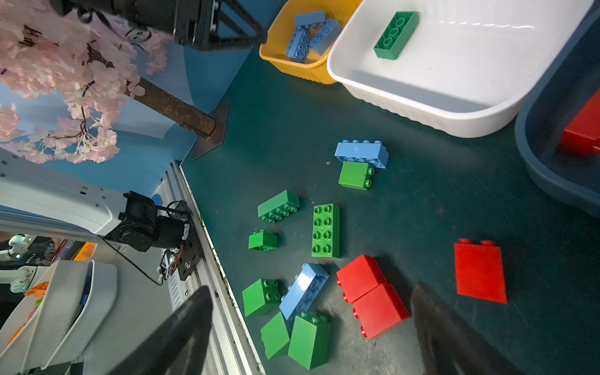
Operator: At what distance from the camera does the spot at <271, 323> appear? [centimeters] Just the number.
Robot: 29.6
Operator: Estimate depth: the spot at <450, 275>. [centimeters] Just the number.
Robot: 22.2
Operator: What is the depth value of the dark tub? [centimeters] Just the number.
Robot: 14.9
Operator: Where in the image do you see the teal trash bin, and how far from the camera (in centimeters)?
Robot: not visible
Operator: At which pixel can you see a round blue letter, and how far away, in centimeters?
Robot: can't see any round blue letter
